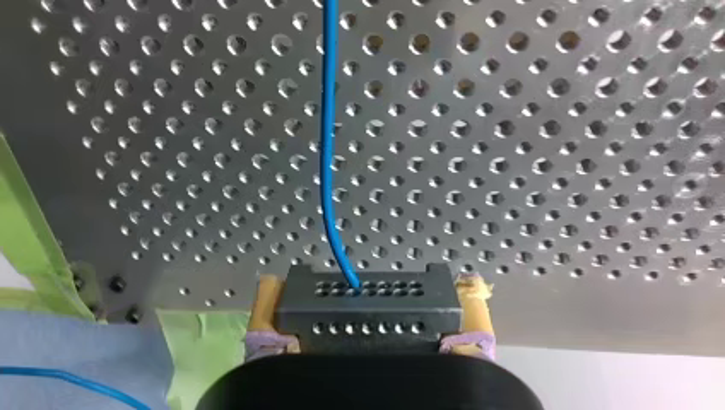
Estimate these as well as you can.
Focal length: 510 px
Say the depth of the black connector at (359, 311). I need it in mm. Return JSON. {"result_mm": 109}
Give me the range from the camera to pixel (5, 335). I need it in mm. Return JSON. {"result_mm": 408}
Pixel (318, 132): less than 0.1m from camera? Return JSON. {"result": false}
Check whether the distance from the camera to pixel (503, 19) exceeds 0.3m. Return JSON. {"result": false}
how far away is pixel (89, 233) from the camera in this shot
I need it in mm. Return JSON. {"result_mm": 309}
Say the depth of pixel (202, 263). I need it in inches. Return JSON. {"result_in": 12.4}
